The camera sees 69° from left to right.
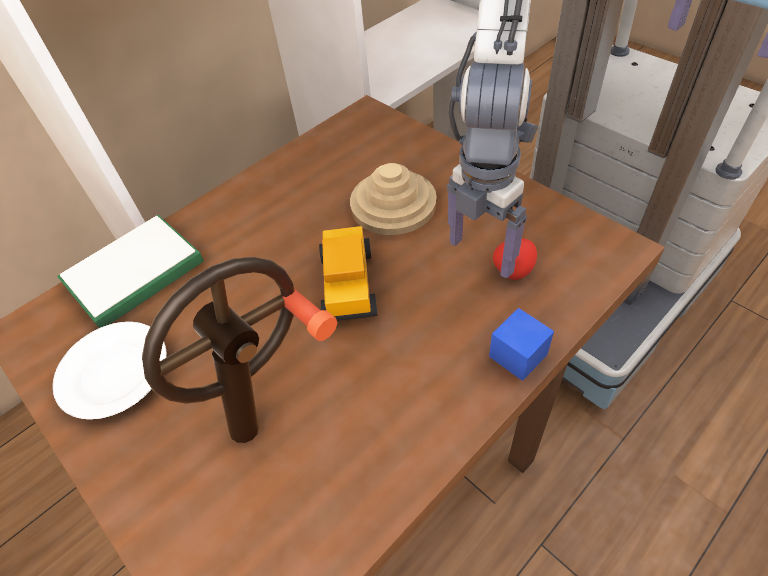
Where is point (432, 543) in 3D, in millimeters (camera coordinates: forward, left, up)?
(1363, -119, -625)

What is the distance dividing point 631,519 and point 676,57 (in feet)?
7.279

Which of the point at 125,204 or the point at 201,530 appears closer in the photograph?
the point at 201,530

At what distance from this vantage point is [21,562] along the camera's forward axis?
1408mm

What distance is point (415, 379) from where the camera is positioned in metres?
0.723

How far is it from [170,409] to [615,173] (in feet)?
3.901

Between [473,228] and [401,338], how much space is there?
23.6 cm

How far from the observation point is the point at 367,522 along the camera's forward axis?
0.615 metres

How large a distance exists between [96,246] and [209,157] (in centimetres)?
42.2

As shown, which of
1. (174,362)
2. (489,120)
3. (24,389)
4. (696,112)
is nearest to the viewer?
(174,362)

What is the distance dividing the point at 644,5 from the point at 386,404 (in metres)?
2.684

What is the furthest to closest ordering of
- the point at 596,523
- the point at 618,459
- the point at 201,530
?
the point at 618,459 → the point at 596,523 → the point at 201,530

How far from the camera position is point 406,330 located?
77.2 cm

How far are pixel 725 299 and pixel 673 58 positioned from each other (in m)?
1.448

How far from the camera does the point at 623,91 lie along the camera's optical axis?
143.2cm

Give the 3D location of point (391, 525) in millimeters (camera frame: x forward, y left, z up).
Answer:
(611, -8, -261)

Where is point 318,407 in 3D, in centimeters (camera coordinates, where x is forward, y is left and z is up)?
(70.8, 8.3, -15.2)

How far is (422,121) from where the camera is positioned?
240.2 centimetres

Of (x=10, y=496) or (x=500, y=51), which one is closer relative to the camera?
(x=500, y=51)

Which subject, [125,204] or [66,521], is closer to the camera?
[125,204]

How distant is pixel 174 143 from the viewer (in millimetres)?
1611

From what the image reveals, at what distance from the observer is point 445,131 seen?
2250 millimetres

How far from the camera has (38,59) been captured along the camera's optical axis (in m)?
0.852
